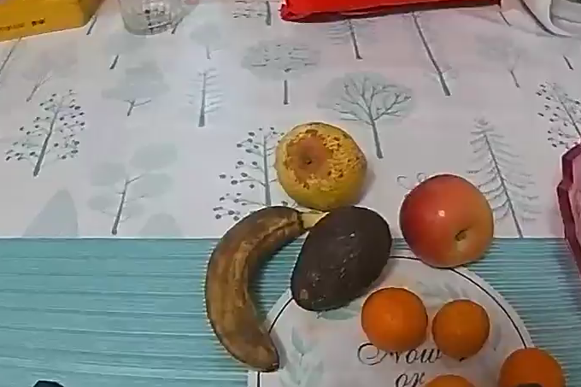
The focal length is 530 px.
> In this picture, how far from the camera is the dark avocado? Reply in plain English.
34.7 centimetres, roughly.
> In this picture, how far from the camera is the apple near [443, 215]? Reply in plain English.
35.6 centimetres, roughly.
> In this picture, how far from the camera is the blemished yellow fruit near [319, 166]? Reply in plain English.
39.1 centimetres, roughly.
